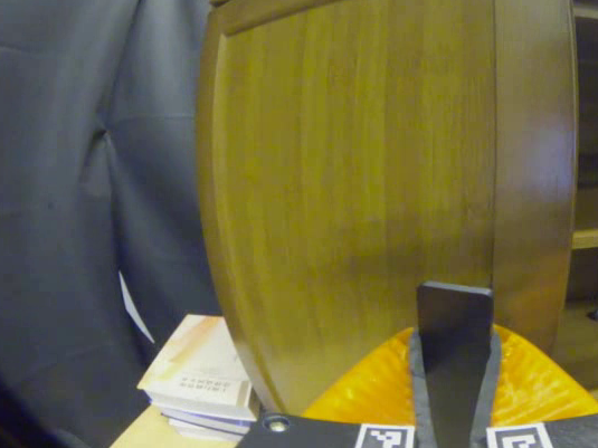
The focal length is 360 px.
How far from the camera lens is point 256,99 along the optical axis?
0.546 ft

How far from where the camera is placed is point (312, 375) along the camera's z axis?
0.20m

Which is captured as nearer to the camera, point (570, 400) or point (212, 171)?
point (570, 400)

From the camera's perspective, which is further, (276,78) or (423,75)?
(276,78)

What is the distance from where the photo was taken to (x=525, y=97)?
0.293ft

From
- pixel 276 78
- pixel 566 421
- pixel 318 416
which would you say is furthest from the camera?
pixel 276 78

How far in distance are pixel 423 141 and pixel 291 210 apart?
73mm

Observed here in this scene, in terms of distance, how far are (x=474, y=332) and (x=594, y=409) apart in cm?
4.9

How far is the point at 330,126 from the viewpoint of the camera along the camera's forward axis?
14.3 cm

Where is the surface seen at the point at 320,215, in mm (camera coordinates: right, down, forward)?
(9, -4, 158)

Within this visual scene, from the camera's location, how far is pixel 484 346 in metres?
0.10

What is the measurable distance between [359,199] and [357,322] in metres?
0.07

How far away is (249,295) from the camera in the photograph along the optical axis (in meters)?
0.20

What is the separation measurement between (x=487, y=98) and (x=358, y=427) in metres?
0.12

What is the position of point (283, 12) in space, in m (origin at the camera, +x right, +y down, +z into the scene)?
(-0.017, -0.107, 0.141)

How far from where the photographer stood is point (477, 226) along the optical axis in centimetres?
11.5

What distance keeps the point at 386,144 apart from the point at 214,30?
12.8cm

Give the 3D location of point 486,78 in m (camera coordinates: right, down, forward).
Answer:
(0.060, -0.055, 0.097)

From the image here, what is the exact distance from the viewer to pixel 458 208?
118 mm

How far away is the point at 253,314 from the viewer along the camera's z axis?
0.20 m

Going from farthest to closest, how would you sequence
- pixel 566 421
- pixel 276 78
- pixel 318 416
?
pixel 276 78, pixel 318 416, pixel 566 421

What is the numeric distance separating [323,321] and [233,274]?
0.187ft

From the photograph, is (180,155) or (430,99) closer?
(430,99)
